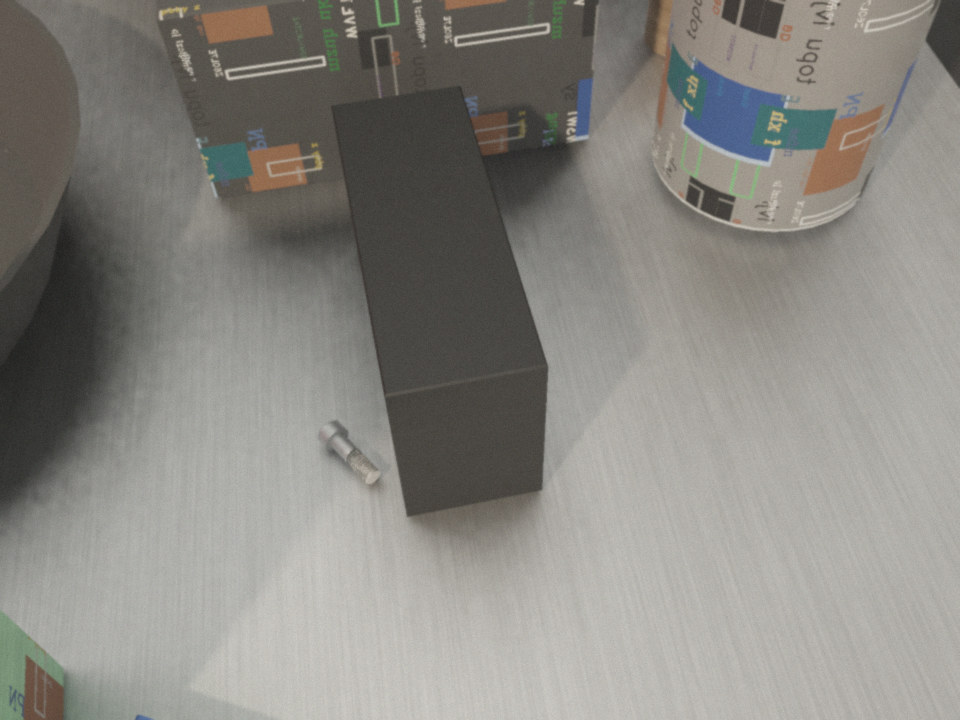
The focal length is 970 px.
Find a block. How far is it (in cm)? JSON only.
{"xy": [443, 302], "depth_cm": 23.1}
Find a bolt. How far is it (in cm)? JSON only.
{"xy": [347, 450], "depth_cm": 26.7}
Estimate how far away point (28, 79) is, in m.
0.33
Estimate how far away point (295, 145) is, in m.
0.33
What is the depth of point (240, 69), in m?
0.30
